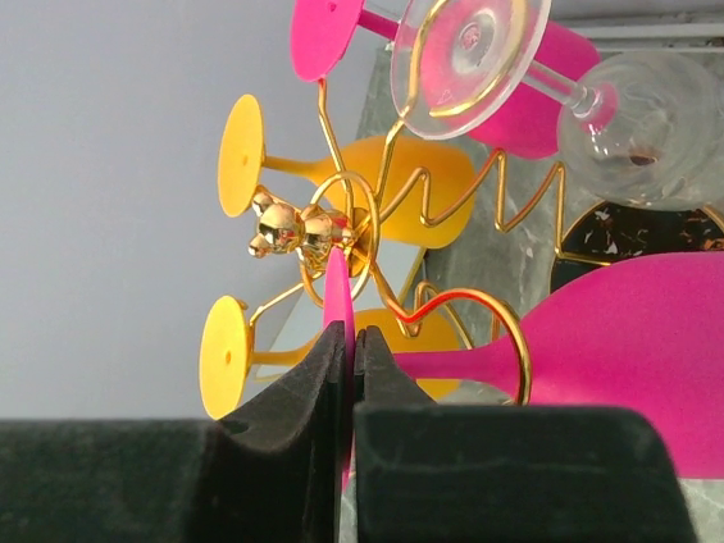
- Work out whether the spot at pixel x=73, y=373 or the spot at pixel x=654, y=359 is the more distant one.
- the spot at pixel x=73, y=373
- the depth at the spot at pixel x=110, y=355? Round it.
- 28 inches
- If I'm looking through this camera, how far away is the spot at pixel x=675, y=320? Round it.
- 6 inches
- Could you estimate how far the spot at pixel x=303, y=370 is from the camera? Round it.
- 4 inches
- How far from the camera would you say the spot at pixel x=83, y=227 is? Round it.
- 25 inches
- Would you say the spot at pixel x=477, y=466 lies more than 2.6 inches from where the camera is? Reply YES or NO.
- NO
